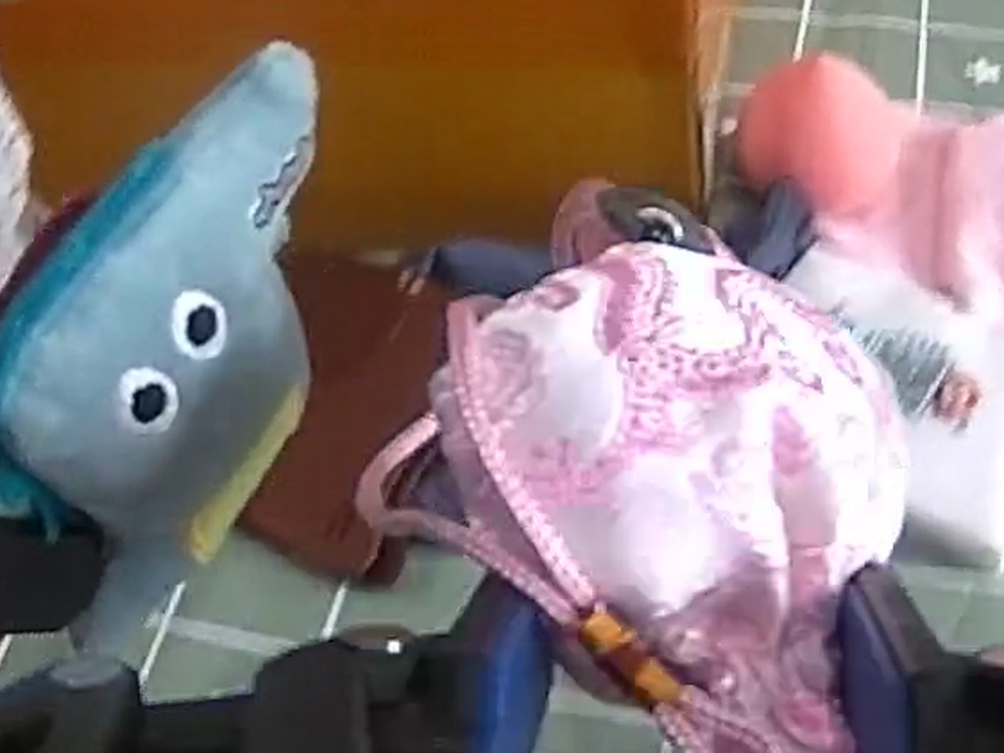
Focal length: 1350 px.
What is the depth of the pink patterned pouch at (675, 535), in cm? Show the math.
Physical span ≈ 5.0 cm
Edge pixels: (559, 657), (856, 348)
Span in pixels = √((856 − 559)² + (657 − 348)²) = 429 px
Depth = focal length × physical span / span in pixels = 1350 × 5.0 / 429 = 15.7 cm
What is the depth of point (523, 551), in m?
0.139
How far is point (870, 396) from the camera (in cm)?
15.6
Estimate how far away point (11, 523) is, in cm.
15.6
